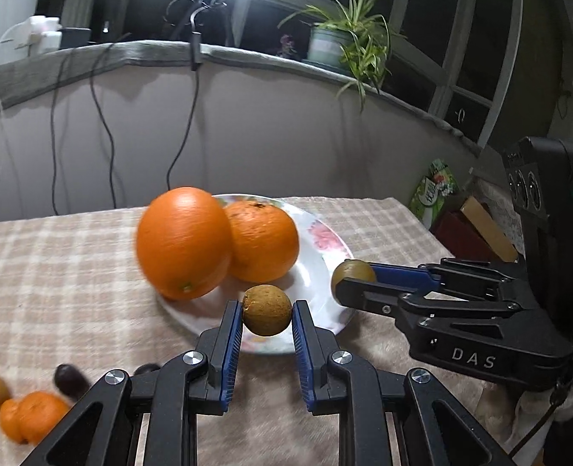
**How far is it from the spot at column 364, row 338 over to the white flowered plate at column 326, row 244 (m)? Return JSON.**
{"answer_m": 0.098}

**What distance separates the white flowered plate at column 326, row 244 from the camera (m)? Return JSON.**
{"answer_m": 0.256}

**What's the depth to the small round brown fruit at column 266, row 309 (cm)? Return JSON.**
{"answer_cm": 11.5}

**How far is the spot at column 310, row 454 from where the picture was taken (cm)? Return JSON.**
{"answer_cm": 11.7}

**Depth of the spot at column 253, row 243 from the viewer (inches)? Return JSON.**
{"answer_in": 7.3}

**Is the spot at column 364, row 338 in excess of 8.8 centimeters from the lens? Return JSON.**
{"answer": true}

